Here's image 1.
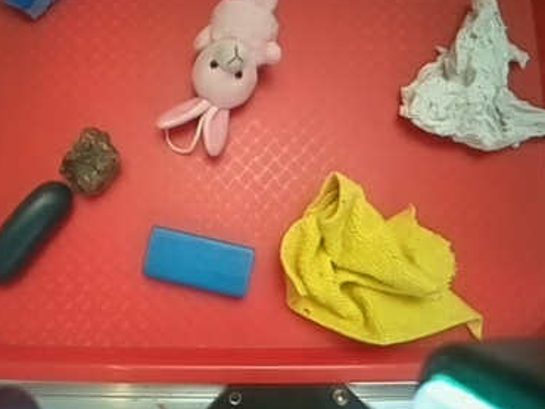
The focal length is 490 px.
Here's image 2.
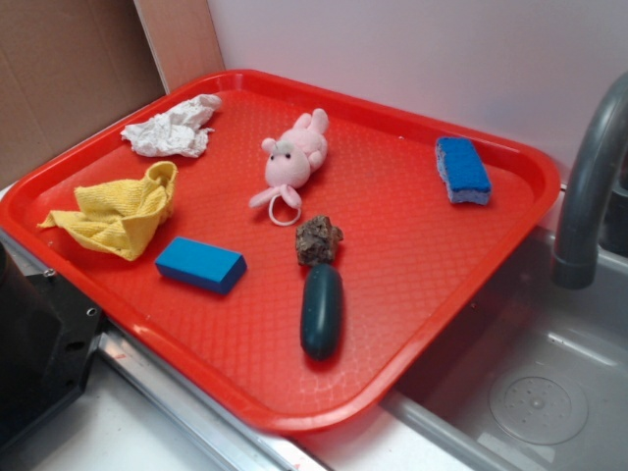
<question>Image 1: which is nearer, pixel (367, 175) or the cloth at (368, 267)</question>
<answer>the cloth at (368, 267)</answer>
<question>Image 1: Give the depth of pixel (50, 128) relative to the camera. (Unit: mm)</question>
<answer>285 mm</answer>
